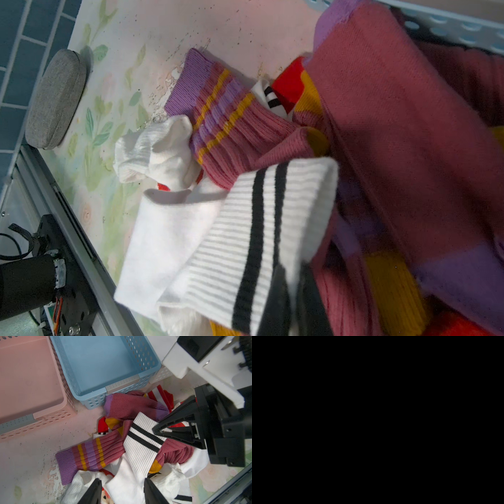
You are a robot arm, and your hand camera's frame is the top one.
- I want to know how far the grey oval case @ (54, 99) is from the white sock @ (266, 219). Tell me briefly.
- Close to 45.5 centimetres.
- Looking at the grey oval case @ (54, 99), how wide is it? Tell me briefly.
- About 7.5 centimetres, judging by the image.
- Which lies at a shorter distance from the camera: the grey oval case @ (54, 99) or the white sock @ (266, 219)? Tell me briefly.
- Looks like the white sock.
